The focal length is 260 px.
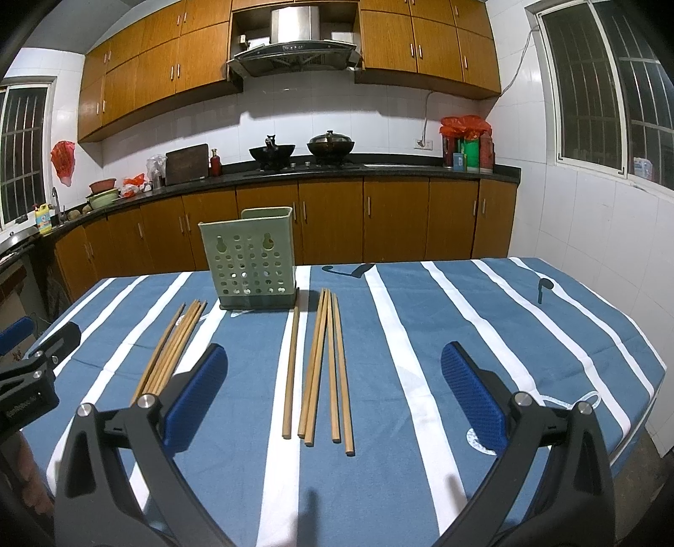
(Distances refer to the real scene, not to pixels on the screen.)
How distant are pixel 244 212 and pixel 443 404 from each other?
0.37 meters

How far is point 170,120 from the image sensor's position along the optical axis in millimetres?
1591

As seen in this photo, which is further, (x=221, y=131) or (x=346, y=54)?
(x=221, y=131)

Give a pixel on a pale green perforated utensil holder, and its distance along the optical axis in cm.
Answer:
(252, 258), 35.2 cm

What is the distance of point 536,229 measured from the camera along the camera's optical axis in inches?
52.73

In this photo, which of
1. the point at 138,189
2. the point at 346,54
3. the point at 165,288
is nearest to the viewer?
the point at 165,288

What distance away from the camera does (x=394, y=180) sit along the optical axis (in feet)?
4.72

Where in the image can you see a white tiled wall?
[589,234]

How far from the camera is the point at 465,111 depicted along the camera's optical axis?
5.637 feet

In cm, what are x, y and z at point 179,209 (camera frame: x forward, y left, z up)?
(140.2, 99.4, 41.7)

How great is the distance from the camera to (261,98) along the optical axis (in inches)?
63.94

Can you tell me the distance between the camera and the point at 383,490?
14.4 centimetres

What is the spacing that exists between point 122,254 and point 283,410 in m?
2.04

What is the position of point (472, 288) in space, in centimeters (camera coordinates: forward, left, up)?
(42.8, -25.1, -2.6)

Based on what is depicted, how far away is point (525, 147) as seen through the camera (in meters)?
1.28

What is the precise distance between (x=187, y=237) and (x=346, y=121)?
1442 mm

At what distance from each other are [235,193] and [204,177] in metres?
0.65

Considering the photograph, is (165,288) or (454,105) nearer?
(165,288)

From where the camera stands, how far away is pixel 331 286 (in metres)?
0.45
